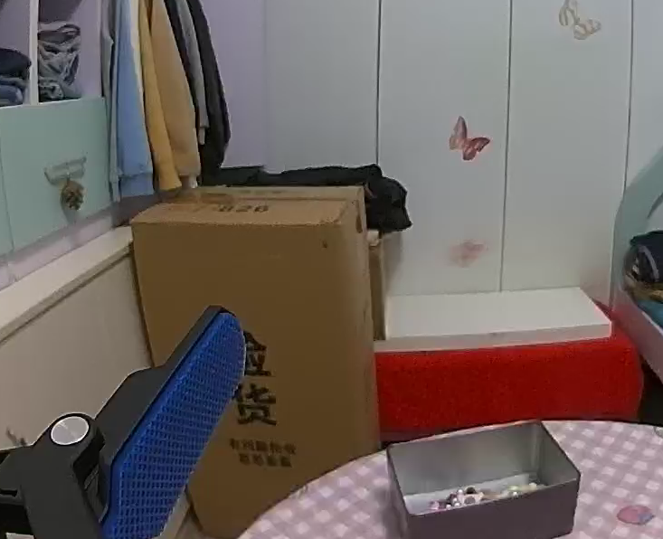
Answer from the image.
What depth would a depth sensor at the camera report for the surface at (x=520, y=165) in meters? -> Roughly 1.63 m.
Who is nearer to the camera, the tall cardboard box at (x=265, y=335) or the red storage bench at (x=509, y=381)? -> The tall cardboard box.
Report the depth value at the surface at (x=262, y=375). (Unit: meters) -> Roughly 1.14 m.
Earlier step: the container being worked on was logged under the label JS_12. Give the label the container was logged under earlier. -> The container was logged under the label JS_12.
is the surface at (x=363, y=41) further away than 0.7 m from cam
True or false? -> True.
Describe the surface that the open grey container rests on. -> a pink and white checked tabletop
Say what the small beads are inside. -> an open grey metal box
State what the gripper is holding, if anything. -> nothing visible
